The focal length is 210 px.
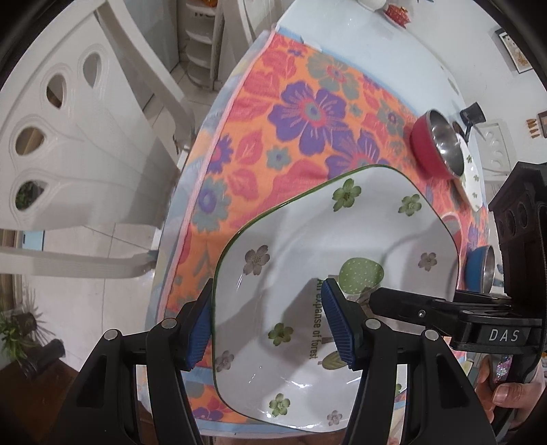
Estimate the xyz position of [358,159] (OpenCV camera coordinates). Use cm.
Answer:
(10.7, -8.4, 23.3)

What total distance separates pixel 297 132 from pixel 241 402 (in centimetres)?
24.9

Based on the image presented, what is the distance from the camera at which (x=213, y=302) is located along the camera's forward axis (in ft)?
0.32

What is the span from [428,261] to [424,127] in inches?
8.70

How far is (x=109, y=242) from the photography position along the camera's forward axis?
76.3 centimetres

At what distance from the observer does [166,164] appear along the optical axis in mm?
397

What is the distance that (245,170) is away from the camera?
0.633 feet

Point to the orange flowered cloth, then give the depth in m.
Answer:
(308, 103), 0.220 m

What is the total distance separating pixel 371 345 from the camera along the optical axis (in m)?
0.06

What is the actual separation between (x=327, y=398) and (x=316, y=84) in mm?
344

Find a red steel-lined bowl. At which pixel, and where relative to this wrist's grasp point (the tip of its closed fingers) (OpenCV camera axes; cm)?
(438, 147), offset (23.4, -14.7, 7.9)

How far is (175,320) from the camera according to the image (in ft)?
0.24

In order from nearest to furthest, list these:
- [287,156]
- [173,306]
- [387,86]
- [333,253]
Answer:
[333,253] → [173,306] → [287,156] → [387,86]

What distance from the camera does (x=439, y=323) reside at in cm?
8.0

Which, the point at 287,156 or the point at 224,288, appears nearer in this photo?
the point at 224,288

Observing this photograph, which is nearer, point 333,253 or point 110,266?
point 333,253

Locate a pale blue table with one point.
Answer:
(359, 41)

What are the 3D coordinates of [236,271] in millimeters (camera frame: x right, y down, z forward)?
(-19, 23, 109)

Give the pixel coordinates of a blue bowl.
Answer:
(480, 267)

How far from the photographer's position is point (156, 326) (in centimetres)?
6.9

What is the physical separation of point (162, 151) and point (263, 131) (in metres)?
0.27
